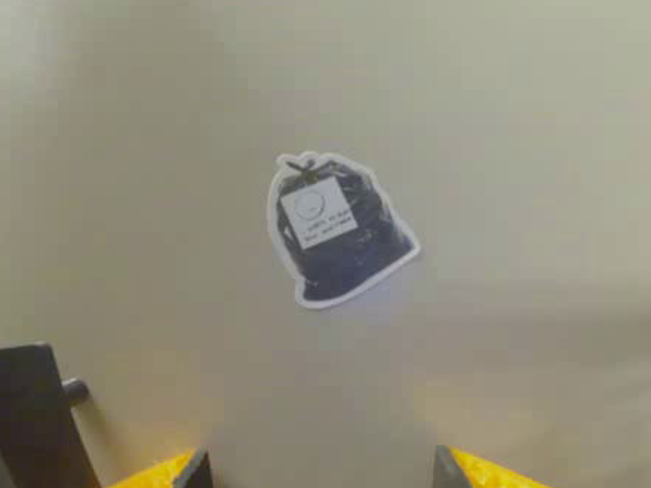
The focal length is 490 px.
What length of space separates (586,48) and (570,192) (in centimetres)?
7.0

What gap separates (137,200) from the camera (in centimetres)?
16.0

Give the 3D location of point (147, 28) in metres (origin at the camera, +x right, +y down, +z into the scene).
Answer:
(-0.072, -0.101, 0.171)

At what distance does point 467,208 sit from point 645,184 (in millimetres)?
70

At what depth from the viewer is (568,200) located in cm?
14.7

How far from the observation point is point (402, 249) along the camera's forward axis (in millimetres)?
150

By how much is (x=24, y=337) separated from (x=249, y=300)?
9.4 centimetres

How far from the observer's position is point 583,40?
0.155 m

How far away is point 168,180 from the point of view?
160 millimetres

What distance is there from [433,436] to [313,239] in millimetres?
82

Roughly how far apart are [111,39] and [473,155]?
0.502 ft

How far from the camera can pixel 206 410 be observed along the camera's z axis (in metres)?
0.148

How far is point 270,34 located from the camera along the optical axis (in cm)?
16.5

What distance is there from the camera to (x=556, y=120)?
0.496 ft

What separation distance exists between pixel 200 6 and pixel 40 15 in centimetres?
9.0

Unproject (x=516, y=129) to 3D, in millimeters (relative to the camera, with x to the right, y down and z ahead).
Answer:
(65, -45, 152)

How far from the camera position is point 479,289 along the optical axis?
146 millimetres

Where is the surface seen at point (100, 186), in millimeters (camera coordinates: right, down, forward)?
(-82, -25, 162)
